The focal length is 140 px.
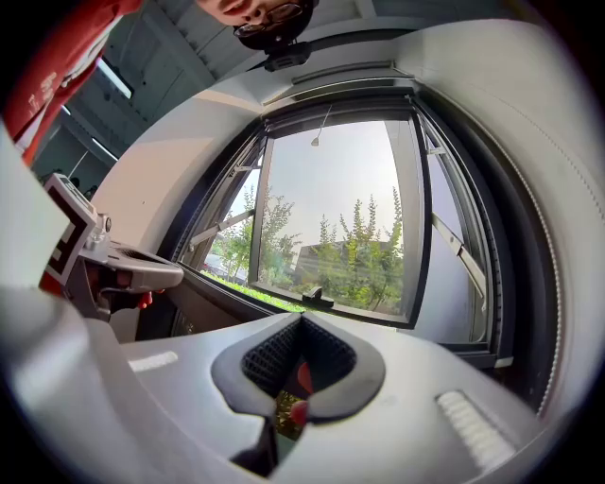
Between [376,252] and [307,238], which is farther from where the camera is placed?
[307,238]

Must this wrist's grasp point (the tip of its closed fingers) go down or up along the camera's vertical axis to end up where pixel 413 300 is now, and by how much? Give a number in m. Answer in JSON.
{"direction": "down", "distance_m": 0.123}

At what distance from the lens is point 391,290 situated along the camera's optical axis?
434mm

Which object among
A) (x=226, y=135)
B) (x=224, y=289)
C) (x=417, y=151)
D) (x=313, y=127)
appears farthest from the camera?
(x=313, y=127)

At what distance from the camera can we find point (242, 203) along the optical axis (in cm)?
59.6

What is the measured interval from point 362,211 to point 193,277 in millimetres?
531

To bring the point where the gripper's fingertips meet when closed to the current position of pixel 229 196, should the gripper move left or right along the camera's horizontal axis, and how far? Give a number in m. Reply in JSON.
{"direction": "left", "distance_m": 0.281}

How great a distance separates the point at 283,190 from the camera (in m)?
0.619

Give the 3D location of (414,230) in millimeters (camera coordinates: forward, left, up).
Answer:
(405, -377, 45)

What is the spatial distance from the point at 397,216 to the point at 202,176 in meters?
0.686

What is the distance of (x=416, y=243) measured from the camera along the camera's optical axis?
0.399 m

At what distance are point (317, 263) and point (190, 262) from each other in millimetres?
458

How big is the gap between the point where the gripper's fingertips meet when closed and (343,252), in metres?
0.435

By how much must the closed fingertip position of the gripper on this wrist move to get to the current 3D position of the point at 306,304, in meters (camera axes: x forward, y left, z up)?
(0.416, -0.029, -0.180)

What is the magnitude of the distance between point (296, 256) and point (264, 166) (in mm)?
456

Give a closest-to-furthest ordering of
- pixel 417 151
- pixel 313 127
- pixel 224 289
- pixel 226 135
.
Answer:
pixel 224 289, pixel 417 151, pixel 226 135, pixel 313 127

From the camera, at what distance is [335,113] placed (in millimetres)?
478

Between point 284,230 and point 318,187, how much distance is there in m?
0.228

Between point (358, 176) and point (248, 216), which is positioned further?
point (248, 216)

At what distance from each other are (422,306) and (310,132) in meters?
0.818

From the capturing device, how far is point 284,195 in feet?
2.023

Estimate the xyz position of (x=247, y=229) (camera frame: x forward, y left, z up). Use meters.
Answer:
(0.638, 0.248, 0.067)

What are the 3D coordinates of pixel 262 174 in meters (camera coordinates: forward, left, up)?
(0.632, 0.184, 0.330)

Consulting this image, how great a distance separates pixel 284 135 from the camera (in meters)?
0.631

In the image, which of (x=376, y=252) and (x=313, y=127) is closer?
(x=376, y=252)

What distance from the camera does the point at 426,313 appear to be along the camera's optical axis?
33.3cm

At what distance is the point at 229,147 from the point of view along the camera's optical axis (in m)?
0.479
